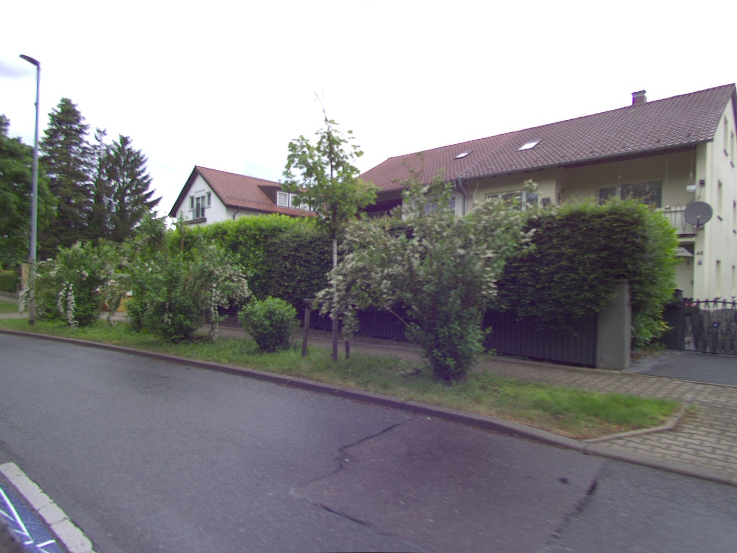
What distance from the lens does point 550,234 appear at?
7.51m

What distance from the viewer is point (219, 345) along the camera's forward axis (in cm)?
990

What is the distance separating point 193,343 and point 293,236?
142 inches

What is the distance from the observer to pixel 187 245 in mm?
15937

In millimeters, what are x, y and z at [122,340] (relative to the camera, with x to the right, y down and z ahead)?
(-5959, 1498, 11185)

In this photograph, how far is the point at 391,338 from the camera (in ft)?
33.7

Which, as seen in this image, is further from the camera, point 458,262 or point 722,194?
point 722,194

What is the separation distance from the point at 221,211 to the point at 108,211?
10230mm

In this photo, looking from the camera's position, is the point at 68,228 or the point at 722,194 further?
the point at 68,228

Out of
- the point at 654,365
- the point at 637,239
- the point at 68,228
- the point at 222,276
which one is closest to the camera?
the point at 637,239

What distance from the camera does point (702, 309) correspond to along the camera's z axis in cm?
960

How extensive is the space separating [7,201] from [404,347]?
78.0 ft

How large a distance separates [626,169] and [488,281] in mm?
14249

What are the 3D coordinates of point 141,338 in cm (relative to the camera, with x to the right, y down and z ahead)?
(-584, 156, 1185)

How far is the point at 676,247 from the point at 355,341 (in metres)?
6.62

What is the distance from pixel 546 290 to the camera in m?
7.64

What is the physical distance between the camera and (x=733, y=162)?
61.6ft

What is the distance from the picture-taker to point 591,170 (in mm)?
17827

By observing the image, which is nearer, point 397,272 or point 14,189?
point 397,272

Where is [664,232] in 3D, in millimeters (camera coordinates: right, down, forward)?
(4319, -629, 6673)

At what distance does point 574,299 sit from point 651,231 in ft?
4.80

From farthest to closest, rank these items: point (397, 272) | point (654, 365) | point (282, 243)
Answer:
1. point (282, 243)
2. point (654, 365)
3. point (397, 272)

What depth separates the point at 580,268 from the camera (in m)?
7.22
